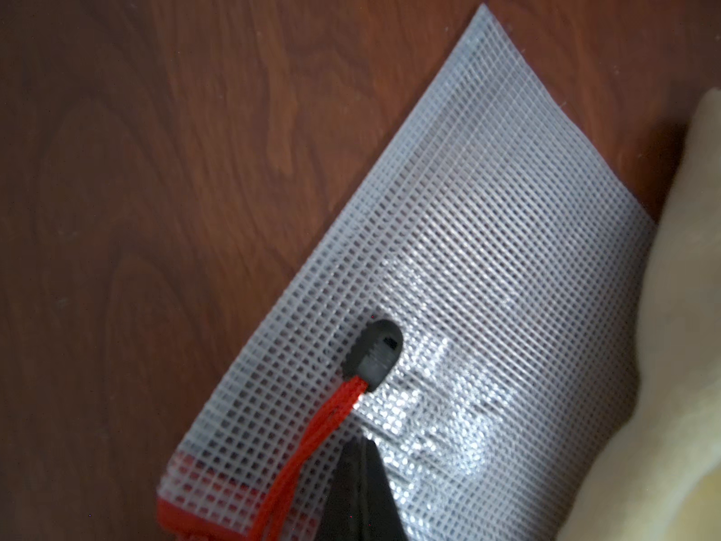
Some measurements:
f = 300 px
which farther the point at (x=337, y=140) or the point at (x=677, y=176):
The point at (x=677, y=176)
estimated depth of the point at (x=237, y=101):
8.9 centimeters
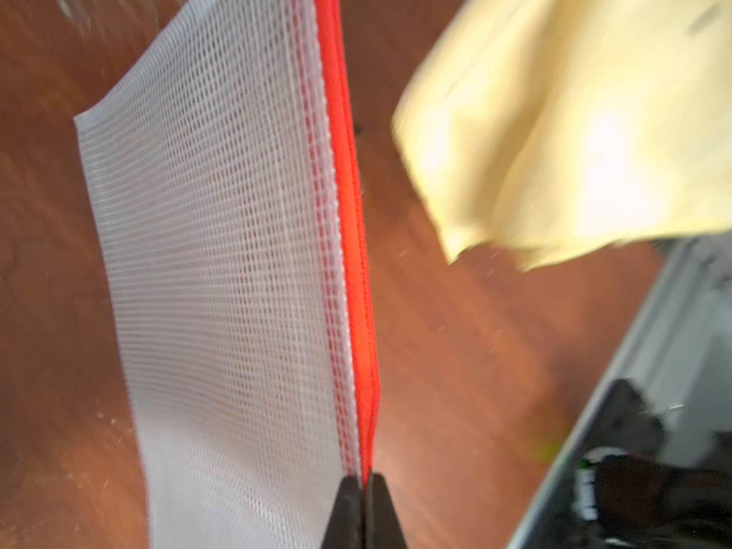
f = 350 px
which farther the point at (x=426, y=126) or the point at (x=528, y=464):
The point at (x=528, y=464)
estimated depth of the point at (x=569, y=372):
31.8 centimeters
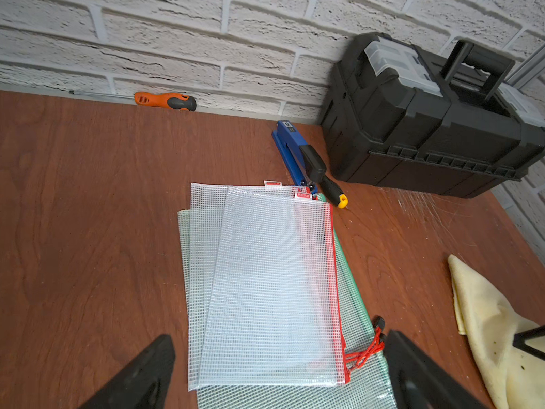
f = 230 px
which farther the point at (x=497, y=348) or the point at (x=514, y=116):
The point at (x=514, y=116)
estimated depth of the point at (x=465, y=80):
42.1 centimeters
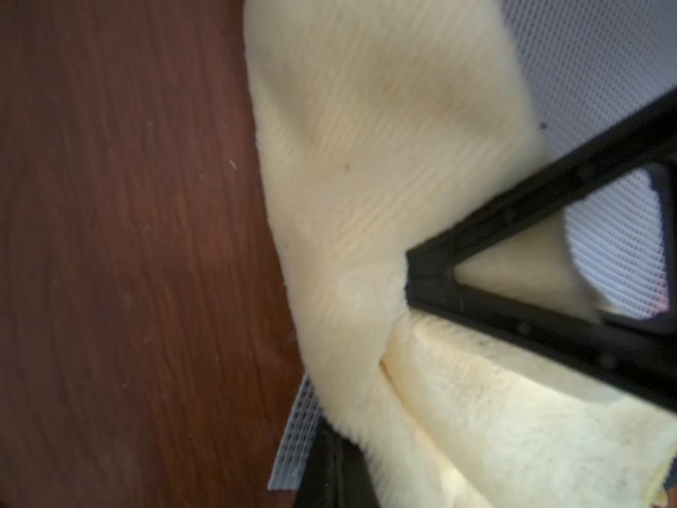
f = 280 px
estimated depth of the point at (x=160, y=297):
7.9 centimeters
